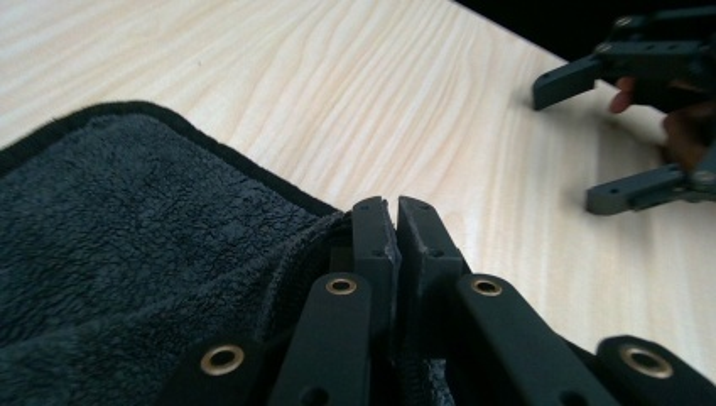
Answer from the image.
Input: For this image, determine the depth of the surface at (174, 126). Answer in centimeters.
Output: 15.9cm
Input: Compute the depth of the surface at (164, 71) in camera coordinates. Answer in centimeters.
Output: 18.0cm
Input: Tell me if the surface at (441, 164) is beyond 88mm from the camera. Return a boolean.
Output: true
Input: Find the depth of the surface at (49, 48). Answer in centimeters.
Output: 16.9cm
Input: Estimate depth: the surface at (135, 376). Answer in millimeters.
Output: 87mm
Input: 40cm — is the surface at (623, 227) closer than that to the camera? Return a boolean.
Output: true
